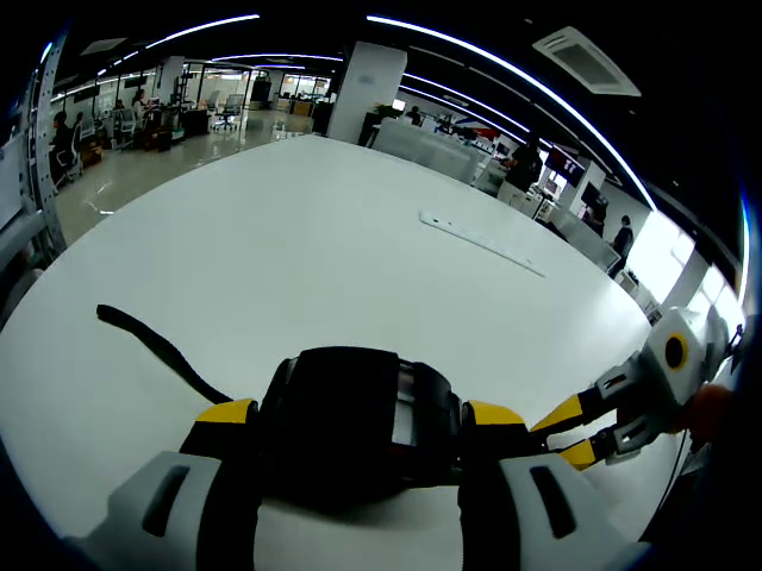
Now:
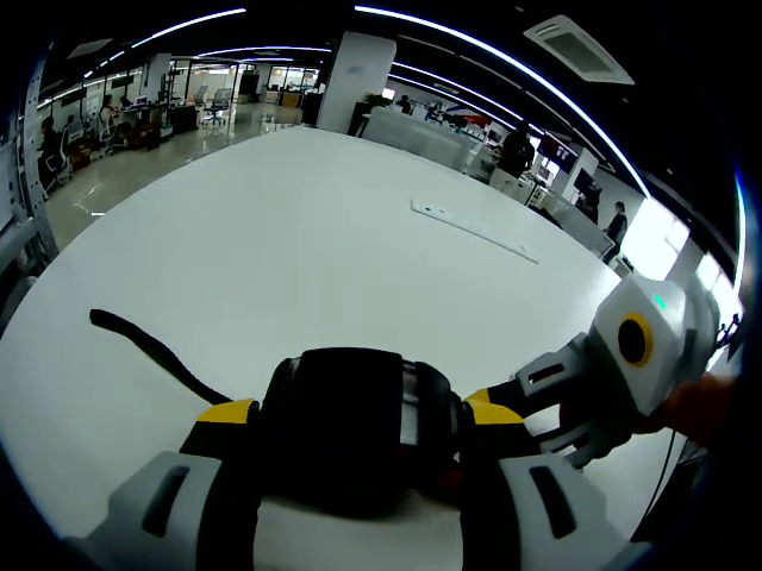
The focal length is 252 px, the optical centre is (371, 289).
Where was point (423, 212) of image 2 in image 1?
[430, 223]
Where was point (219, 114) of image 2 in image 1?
[231, 120]
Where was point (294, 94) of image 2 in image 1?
[305, 103]
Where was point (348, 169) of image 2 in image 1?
[357, 179]
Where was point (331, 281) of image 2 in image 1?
[337, 289]
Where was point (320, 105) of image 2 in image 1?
[331, 114]
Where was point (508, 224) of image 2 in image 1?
[515, 237]
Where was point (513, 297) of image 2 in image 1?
[518, 310]
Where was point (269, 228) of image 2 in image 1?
[278, 235]
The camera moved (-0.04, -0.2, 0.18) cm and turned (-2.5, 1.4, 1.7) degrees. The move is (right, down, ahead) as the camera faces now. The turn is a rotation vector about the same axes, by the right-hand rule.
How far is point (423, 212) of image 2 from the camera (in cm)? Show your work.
Match in image 1: (430, 223)
Lens distortion: small
Corrected for the turn = (430, 223) rotated by (2.5, -1.4, -1.7) degrees = (422, 210)
Shift in y = 210 - 212 = -2 px, too small to triangulate
Depth by eye ~ 41.7 cm
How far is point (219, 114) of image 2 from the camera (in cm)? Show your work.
Match in image 1: (231, 120)
Lens distortion: too large to triangulate
Depth by eye ~ 350.7 cm
